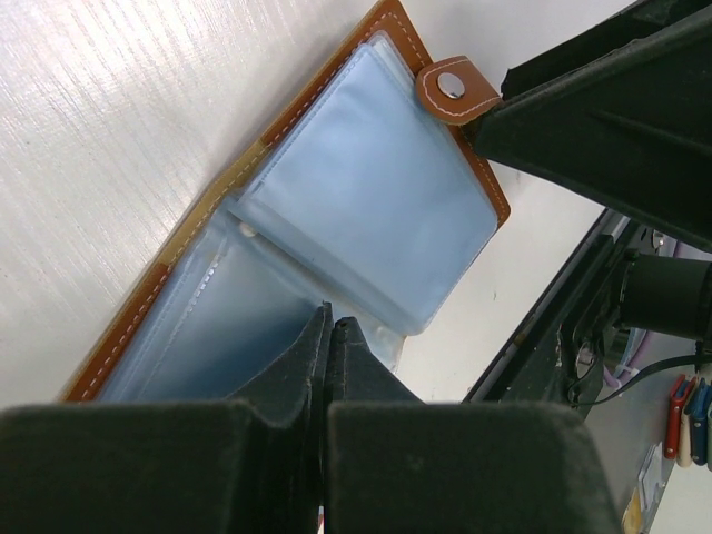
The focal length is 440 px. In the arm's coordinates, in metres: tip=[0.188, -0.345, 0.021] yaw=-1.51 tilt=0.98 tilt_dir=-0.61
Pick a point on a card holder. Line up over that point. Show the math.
Card holder: pixel (362, 205)
Going straight down, the gripper lands at: (321, 321)
Gap right in the image ≈ 0.002 m
Gap up in the image ≈ 0.041 m
Image right, in the arm's axes = (cos(yaw), sin(yaw)) = (cos(-1.51), sin(-1.51)) = (0.061, -0.998)
Image up, in the arm's axes = (-sin(yaw), cos(yaw)) = (0.998, 0.061)
Move = gap right × image right + gap up × image up = 0.002 × (0.061, -0.998) + 0.041 × (0.998, 0.061) = (0.041, 0.001) m
Target = tip + move = (0.188, -0.345) + (0.041, 0.001) = (0.229, -0.344) m
Distance to move = √(0.041² + 0.001²) = 0.041 m
Already lined up (within 0.02 m)? 0.041 ≥ 0.02, so no
